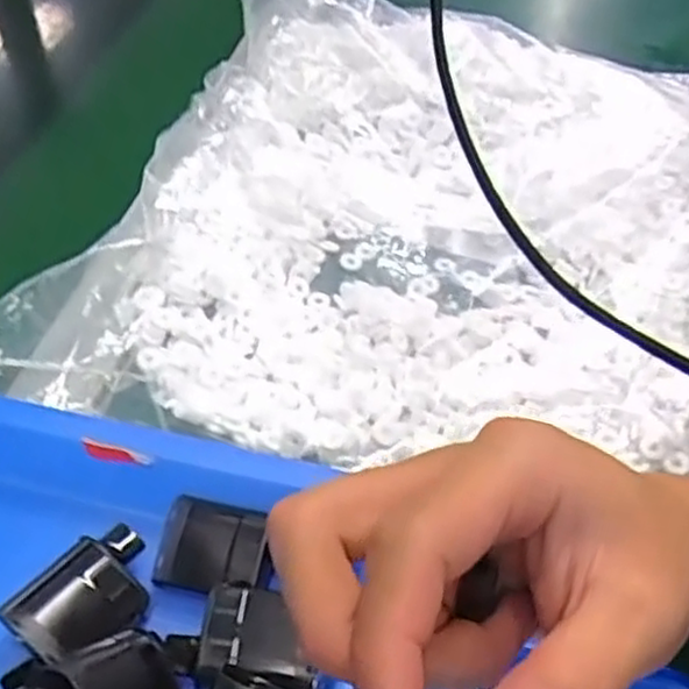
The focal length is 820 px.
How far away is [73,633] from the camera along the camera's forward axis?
29.0cm

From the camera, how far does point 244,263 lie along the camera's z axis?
0.48 metres

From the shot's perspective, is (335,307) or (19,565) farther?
(335,307)

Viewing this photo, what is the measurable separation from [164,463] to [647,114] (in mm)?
401

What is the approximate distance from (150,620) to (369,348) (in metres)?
0.19

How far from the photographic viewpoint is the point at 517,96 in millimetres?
582

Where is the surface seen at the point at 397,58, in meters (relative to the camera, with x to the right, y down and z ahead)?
(0.038, -0.196, 0.603)

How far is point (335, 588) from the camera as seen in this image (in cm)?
17.6

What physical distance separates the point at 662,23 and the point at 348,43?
0.56 m

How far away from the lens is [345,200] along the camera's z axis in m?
0.53

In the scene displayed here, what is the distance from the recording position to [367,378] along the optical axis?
0.43 meters

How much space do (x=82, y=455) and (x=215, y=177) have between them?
234mm

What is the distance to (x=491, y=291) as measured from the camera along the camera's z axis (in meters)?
0.49

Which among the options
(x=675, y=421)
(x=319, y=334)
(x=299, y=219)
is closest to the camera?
(x=675, y=421)

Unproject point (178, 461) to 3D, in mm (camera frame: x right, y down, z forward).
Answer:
(-67, 48, 333)

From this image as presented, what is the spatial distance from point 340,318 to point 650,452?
0.18 m

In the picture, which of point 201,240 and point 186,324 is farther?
point 201,240

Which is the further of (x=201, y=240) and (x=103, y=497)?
(x=201, y=240)

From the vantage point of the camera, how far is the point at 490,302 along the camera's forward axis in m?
0.49

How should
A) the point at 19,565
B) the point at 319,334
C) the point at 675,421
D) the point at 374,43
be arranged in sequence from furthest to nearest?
the point at 374,43 → the point at 319,334 → the point at 675,421 → the point at 19,565

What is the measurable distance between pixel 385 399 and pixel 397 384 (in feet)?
0.04

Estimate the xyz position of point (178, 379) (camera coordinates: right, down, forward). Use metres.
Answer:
(-0.085, 0.020, 0.430)

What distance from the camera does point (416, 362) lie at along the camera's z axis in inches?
17.70
